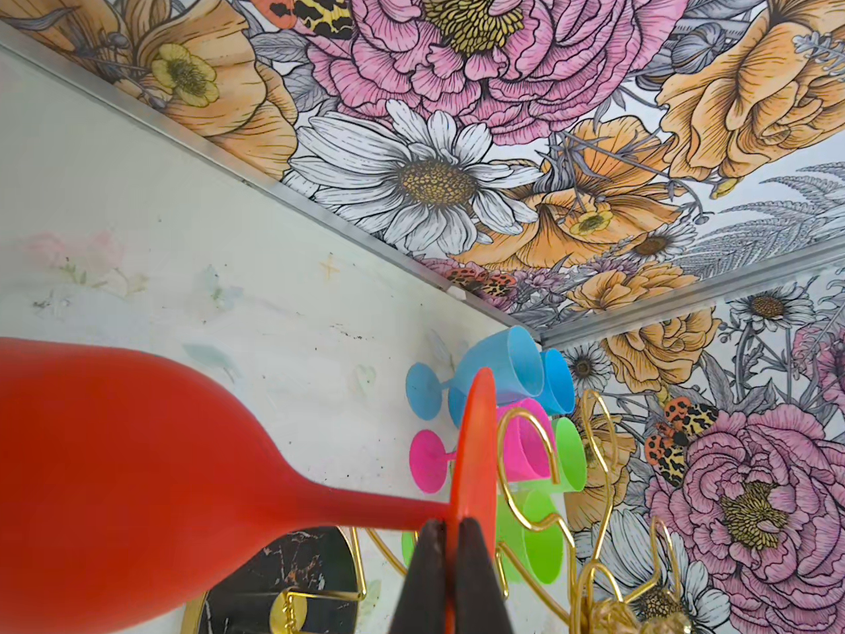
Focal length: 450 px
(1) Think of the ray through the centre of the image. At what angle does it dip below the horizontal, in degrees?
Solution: 37
